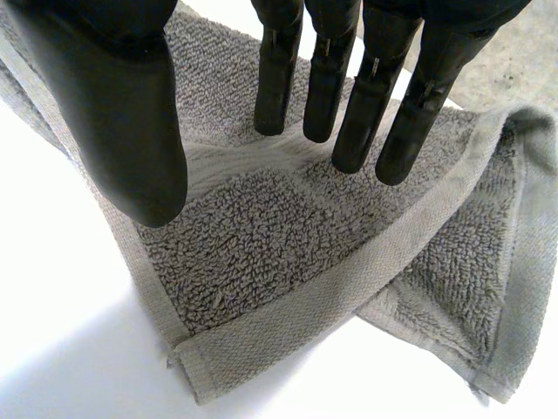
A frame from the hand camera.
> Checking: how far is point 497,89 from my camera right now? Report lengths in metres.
It's about 0.579 metres away.
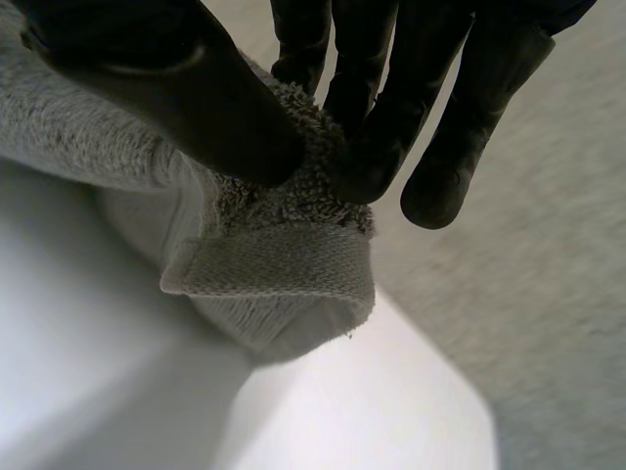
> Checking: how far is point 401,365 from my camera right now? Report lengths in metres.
It's about 0.523 metres away.
